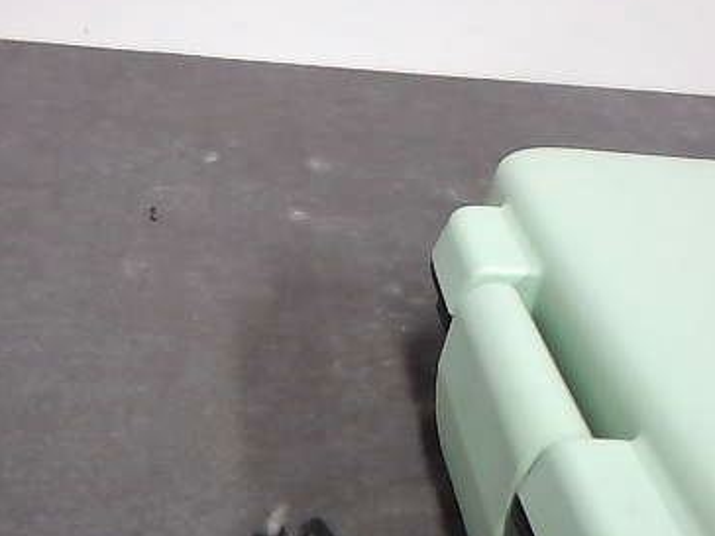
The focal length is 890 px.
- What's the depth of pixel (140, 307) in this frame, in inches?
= 14.5
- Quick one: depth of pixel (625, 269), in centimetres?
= 26.7
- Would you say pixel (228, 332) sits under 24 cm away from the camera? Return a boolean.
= False
